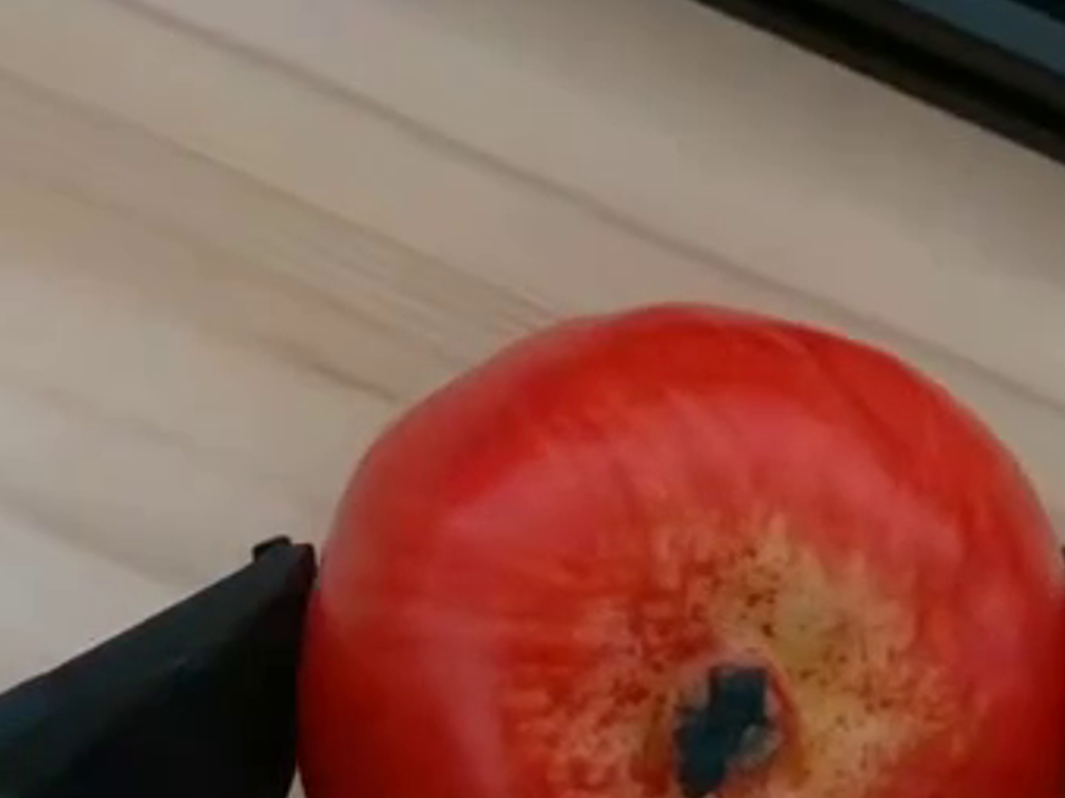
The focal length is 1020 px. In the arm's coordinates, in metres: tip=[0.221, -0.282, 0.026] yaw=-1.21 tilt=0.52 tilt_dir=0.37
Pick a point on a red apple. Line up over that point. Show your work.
Red apple: pixel (692, 636)
Going straight down, the gripper lands at: (689, 583)
Offset right in the image ≈ -0.003 m
Offset up in the image ≈ -0.003 m
Image right, in the arm's axes = (cos(yaw), sin(yaw)) = (cos(-1.21), sin(-1.21)) = (0.353, -0.936)
Image up, in the arm's axes = (-sin(yaw), cos(yaw)) = (0.936, 0.353)
Move = offset right · image right + offset up · image up = -0.003 · (0.353, -0.936) + (-0.003) · (0.936, 0.353) = (-0.004, 0.002) m
New position = tip + move = (0.221, -0.282) + (-0.004, 0.002) = (0.217, -0.280) m
Distance to move = √((-0.004)² + 0.002²) = 0.004 m
Lined up before the move (within 0.02 m)? 0.004 < 0.02, so yes
